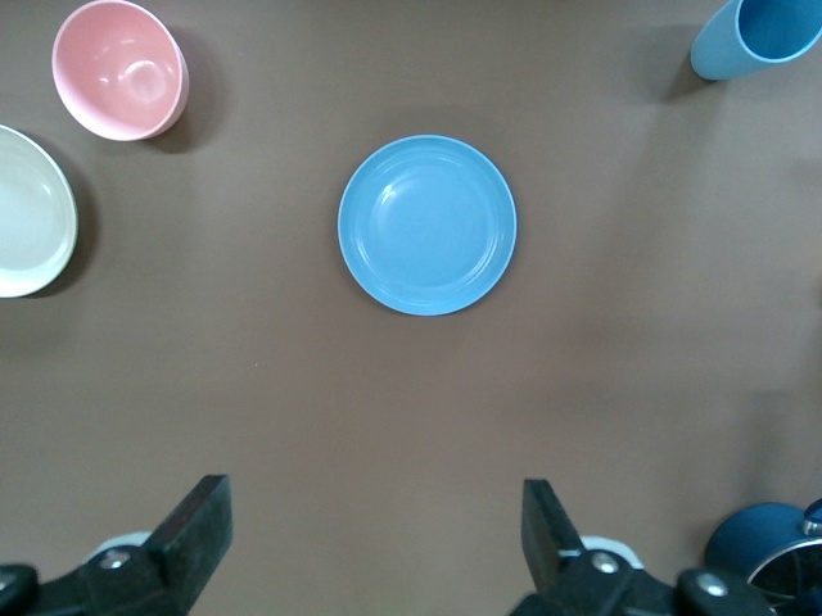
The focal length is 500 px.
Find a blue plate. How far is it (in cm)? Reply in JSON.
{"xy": [427, 225], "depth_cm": 57.2}
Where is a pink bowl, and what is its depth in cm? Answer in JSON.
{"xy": [118, 64], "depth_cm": 54.3}
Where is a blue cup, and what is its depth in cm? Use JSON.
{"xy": [743, 51], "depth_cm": 45.5}
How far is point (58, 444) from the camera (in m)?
0.648
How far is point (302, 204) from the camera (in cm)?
57.9
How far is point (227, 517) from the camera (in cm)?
15.0
